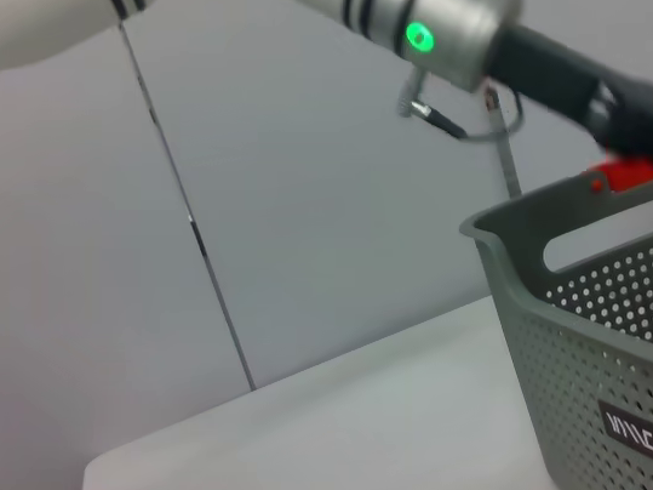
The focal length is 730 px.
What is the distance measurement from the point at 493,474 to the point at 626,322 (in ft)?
0.506

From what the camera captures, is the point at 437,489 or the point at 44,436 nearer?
the point at 437,489

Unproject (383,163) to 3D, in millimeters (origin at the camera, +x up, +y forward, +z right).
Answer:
(99, 882, 69)

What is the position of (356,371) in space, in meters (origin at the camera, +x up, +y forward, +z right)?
(-0.142, 0.824, 0.034)

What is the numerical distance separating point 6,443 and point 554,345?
2.140 feet

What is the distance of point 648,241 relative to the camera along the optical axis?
0.560 meters

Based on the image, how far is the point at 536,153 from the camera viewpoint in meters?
0.883

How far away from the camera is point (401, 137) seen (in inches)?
34.74

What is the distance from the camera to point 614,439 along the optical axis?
38.8 cm

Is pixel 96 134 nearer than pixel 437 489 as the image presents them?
No

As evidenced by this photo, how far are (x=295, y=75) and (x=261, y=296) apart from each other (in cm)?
26.1

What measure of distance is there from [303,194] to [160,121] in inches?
7.13

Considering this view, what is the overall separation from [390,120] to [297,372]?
0.323 m

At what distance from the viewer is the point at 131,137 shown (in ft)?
2.662

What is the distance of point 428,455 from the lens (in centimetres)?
61.0

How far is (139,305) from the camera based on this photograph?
84.0 centimetres

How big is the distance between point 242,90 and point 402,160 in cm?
20.9

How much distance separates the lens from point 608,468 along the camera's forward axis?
408mm

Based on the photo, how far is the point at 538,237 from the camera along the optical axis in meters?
0.533

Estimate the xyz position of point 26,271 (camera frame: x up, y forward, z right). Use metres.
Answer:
(-0.028, 0.807, -0.324)

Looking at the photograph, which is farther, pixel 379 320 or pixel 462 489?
pixel 379 320
